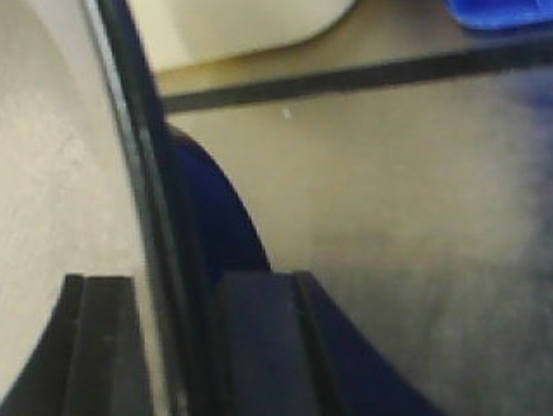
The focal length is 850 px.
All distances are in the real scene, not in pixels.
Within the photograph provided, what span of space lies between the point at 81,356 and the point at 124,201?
0.019 m

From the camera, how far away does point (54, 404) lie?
8.9 centimetres

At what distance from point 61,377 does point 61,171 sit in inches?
3.46

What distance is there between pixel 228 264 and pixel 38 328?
0.057m

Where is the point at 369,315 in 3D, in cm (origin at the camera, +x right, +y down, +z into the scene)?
(3.7, 4.3, 36.3)

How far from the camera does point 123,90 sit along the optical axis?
0.100 metres

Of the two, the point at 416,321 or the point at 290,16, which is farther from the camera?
the point at 290,16

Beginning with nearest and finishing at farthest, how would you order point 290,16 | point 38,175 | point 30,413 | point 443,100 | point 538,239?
point 30,413 → point 38,175 → point 538,239 → point 443,100 → point 290,16

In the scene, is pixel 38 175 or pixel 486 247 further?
pixel 486 247

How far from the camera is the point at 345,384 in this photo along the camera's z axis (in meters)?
0.092

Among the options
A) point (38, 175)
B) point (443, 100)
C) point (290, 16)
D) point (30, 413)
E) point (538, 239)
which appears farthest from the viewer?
point (290, 16)

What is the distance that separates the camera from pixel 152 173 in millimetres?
98

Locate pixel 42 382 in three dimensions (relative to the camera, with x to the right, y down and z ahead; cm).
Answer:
(-2.5, 1.9, 9.2)

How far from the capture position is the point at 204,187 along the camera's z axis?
23.6 centimetres

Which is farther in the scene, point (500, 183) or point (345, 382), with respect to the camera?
point (500, 183)

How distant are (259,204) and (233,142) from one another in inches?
1.91

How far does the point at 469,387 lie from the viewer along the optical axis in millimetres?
327

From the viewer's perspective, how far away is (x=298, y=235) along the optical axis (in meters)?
0.404

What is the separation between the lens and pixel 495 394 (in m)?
0.322

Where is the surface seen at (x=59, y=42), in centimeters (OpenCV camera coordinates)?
(-4.1, -3.1, 15.5)

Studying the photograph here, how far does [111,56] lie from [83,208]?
0.235 ft

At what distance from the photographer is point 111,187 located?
106 millimetres

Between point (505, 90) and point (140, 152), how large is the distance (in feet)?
1.023
